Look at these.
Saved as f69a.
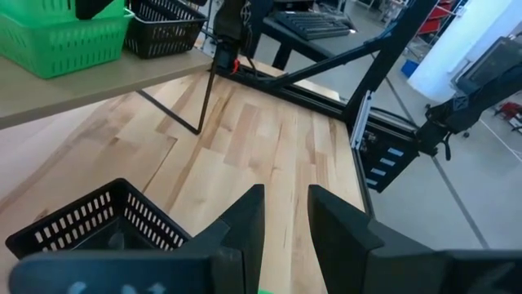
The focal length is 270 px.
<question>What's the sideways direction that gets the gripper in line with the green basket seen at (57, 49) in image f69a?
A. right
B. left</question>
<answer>B</answer>
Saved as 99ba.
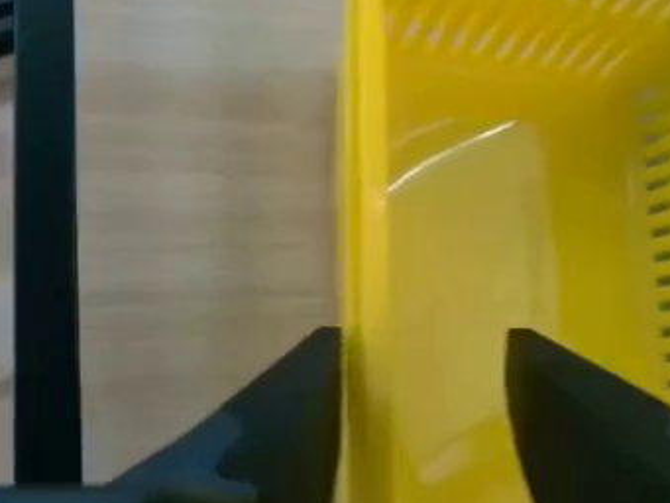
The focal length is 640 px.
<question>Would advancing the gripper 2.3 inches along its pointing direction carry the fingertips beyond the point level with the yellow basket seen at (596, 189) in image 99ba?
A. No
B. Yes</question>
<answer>A</answer>
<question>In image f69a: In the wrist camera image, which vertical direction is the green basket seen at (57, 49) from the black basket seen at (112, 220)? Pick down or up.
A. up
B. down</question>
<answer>A</answer>
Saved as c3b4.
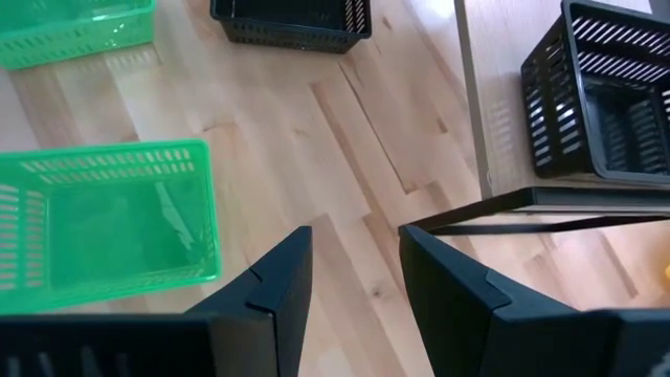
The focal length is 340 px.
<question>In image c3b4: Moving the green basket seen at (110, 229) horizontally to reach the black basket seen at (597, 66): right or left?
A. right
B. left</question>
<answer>A</answer>
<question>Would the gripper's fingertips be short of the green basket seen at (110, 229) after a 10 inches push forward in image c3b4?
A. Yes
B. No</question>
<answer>B</answer>
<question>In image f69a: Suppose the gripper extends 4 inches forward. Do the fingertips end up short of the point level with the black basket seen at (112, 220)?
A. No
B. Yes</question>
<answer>B</answer>
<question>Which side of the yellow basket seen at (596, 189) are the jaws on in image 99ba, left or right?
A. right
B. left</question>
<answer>B</answer>
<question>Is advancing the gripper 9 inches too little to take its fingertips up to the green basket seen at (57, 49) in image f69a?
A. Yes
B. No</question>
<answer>B</answer>
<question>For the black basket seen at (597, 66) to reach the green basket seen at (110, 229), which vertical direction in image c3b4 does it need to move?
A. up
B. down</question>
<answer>B</answer>
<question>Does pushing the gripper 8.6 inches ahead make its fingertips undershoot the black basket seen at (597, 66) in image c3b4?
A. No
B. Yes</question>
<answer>A</answer>
